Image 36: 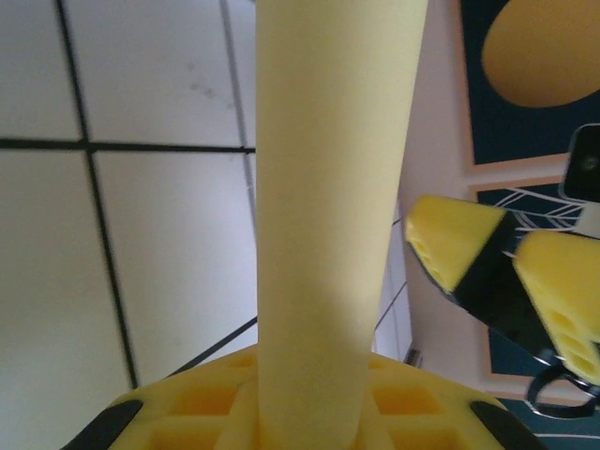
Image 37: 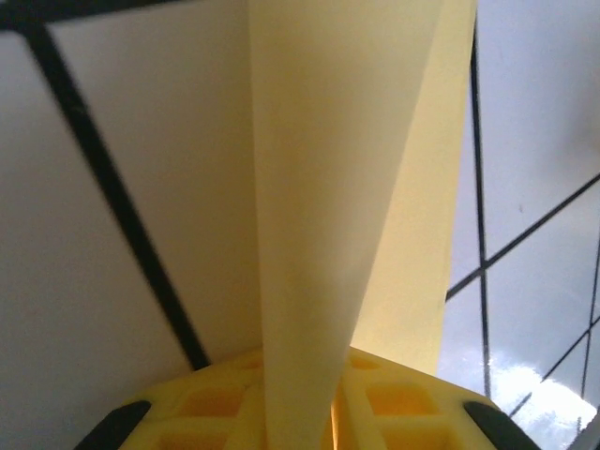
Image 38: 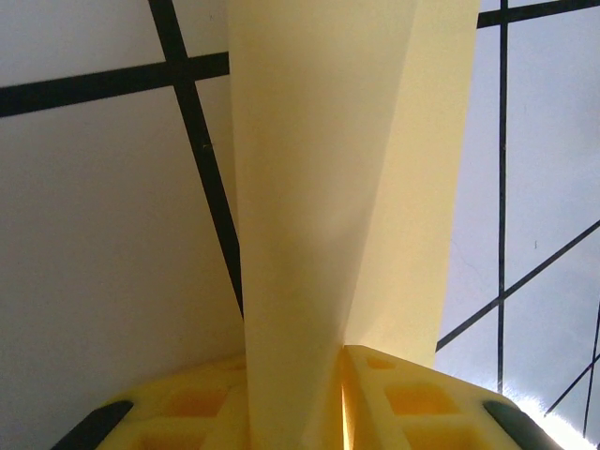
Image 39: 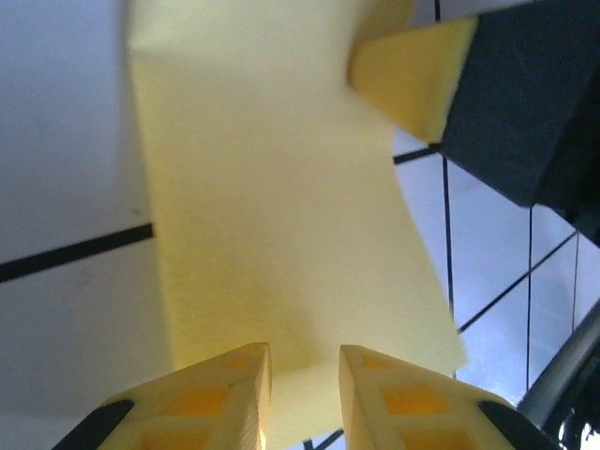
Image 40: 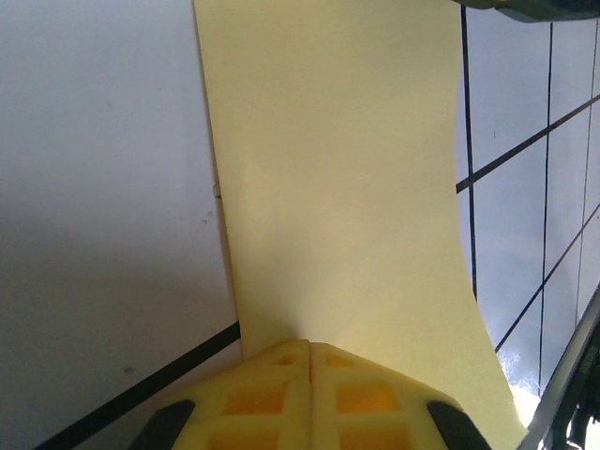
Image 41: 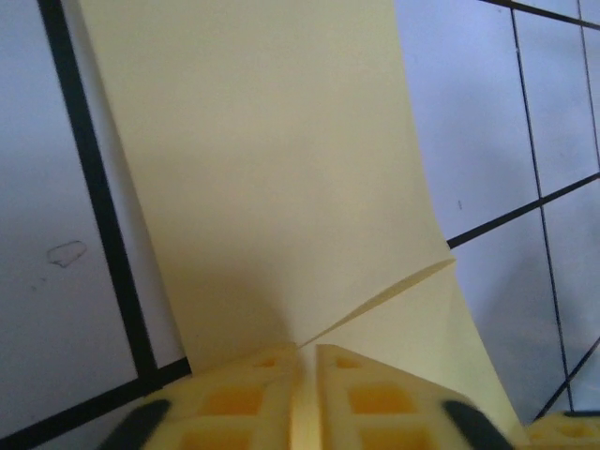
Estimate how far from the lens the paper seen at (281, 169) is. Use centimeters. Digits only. 9.8
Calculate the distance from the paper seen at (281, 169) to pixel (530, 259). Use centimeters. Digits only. 14.9
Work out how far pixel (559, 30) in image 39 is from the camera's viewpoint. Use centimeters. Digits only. 8.8
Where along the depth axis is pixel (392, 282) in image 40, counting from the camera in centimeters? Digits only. 11.7
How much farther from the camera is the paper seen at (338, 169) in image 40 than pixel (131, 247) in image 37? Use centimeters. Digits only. 2.7
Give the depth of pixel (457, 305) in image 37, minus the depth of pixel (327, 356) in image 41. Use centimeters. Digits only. 5.0
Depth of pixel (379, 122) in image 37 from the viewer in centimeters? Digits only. 8.8
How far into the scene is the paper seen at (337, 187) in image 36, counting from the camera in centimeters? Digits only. 4.9
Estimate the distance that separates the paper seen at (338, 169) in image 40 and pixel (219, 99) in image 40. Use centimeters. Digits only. 3.6
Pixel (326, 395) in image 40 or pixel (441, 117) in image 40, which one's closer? pixel (326, 395) in image 40
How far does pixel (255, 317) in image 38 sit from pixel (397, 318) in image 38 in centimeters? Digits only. 5.2
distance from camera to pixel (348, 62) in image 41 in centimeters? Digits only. 11.5
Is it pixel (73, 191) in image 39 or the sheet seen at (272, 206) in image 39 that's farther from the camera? sheet seen at (272, 206) in image 39
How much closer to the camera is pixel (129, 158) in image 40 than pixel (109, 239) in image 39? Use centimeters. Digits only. 2.7
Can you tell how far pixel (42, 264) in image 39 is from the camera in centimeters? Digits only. 8.0
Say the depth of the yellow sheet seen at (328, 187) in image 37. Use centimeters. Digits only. 8.2
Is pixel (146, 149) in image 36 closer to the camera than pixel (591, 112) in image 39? No
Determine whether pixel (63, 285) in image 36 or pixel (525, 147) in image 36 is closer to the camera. pixel (63, 285) in image 36
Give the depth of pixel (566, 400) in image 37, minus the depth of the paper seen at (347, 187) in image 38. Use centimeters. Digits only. 14.3
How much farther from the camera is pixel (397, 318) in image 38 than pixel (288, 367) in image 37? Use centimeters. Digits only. 3.6
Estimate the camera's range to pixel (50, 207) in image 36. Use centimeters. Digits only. 12.2
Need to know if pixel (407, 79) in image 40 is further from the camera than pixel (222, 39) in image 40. Yes
